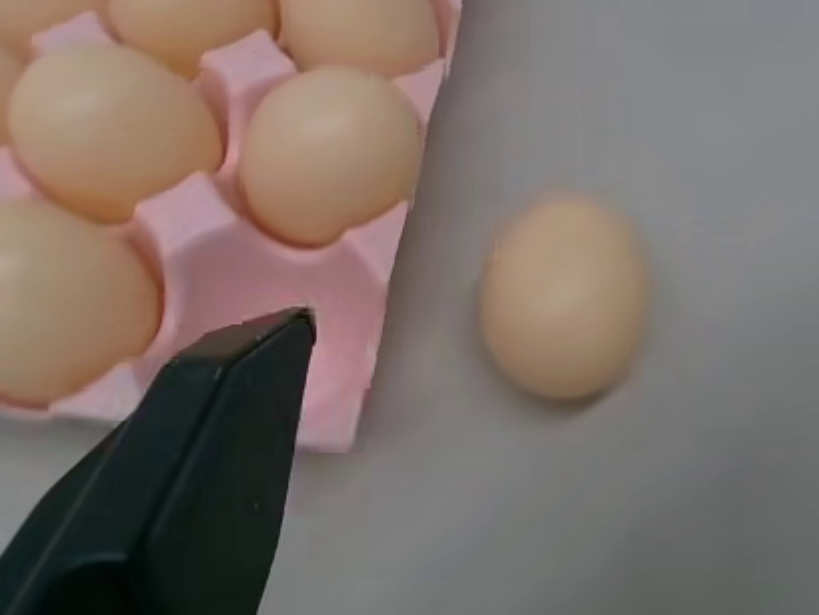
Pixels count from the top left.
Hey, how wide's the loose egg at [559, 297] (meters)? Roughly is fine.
Approximately 0.04 m.

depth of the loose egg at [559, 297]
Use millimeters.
About 157 mm.

